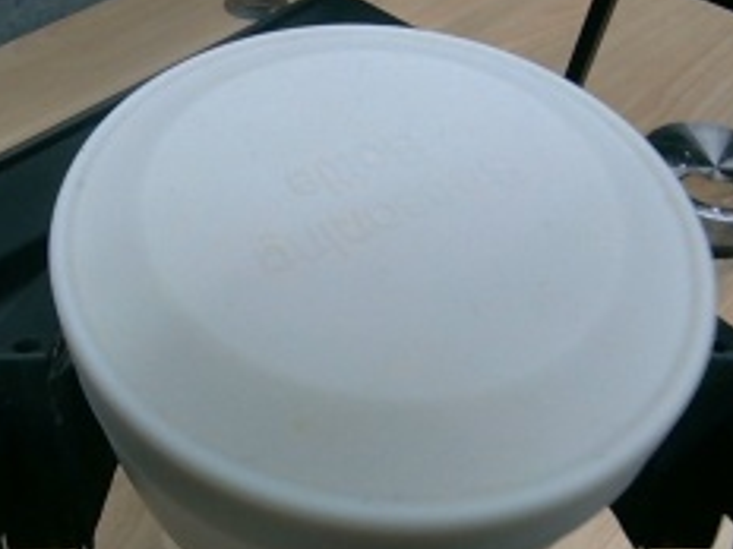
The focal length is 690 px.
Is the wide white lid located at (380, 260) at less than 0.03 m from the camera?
no
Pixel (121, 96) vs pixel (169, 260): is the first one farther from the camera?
yes
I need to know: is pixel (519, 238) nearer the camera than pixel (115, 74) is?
yes
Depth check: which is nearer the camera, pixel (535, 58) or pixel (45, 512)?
pixel (45, 512)
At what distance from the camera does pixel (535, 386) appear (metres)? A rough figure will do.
about 0.06 m
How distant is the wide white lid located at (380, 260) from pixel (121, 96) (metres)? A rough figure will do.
about 0.41 m
